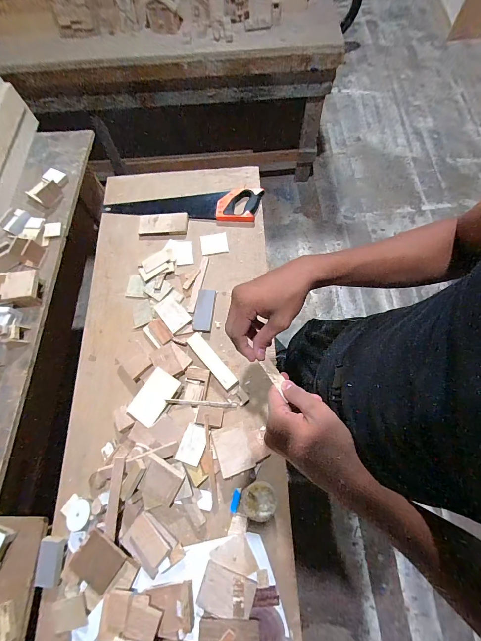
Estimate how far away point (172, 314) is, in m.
0.77
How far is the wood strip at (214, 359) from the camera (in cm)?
72.0
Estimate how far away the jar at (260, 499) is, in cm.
59.6
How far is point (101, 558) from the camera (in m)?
0.56
